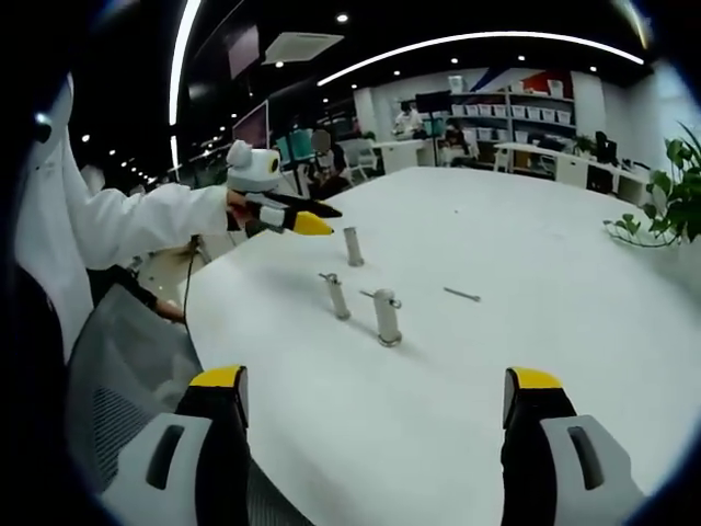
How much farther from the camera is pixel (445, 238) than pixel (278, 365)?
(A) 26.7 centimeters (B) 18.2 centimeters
B

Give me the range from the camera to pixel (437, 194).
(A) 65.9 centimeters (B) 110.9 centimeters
A

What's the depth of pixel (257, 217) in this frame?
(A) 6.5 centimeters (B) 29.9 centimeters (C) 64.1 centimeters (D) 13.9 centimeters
B

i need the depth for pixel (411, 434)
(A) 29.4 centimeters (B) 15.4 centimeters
B

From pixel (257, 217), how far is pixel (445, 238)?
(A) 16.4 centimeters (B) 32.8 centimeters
B

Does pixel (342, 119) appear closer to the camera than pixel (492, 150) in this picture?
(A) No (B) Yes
A

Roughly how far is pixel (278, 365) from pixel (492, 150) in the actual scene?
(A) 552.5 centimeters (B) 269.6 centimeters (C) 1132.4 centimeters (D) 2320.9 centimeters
A

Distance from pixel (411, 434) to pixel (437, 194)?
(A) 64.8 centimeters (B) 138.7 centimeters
A

